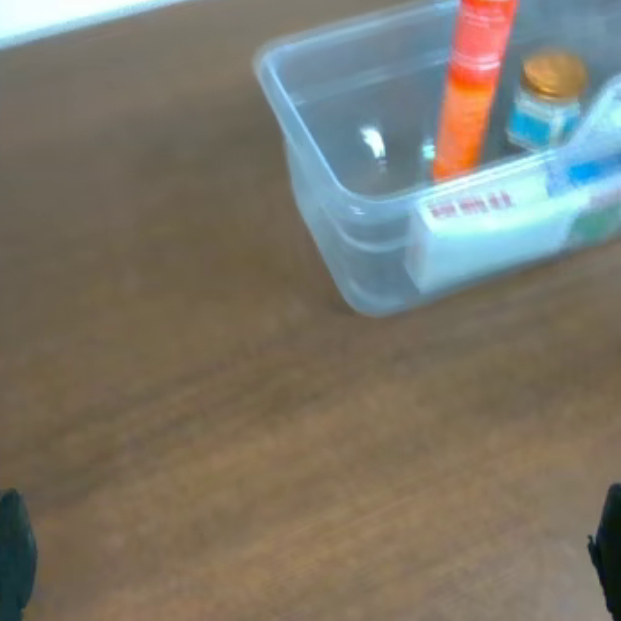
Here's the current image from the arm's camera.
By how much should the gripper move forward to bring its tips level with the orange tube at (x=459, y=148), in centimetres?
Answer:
Approx. 28.8 cm.
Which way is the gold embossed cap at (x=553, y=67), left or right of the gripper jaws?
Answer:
Right.
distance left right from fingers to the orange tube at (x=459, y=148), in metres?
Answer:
Right 0.084 m.
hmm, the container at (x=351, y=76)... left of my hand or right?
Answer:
Right.
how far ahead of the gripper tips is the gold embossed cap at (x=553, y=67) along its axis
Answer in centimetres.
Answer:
Approx. 32.6 cm.
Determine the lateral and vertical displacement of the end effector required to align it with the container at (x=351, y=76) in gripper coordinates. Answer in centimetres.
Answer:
Right 1.8 cm; up 4.7 cm.
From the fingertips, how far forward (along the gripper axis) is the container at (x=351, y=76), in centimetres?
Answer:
Approx. 28.8 cm.
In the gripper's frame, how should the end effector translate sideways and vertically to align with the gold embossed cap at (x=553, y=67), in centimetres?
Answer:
Right 14.7 cm; up 5.0 cm.
